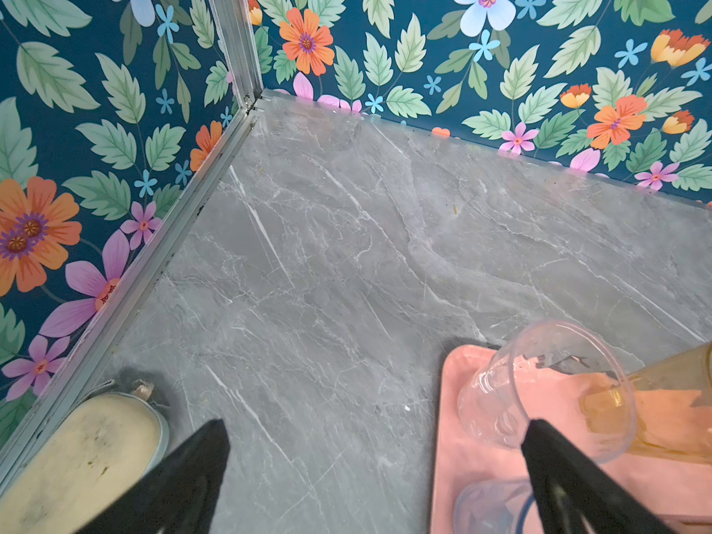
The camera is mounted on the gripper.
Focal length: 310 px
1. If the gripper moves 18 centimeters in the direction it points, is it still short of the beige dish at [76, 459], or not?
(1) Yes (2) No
(2) No
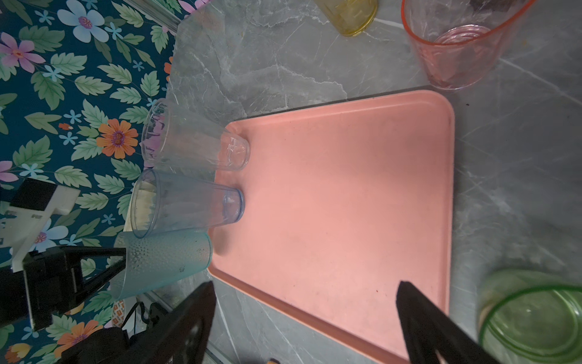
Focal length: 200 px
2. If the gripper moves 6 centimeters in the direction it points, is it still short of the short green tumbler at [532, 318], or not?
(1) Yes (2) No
(2) No
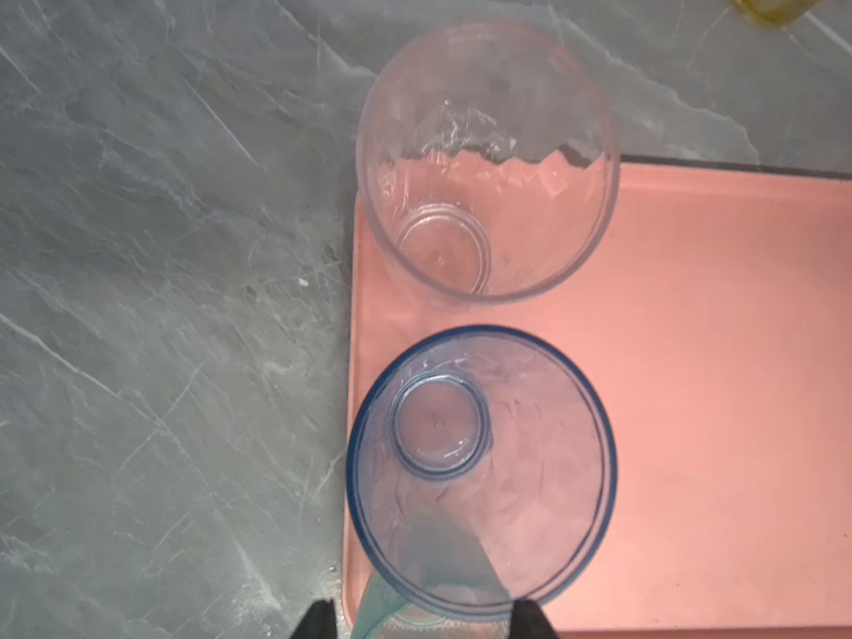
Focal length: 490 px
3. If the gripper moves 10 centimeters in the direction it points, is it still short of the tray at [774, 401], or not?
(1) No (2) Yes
(2) Yes
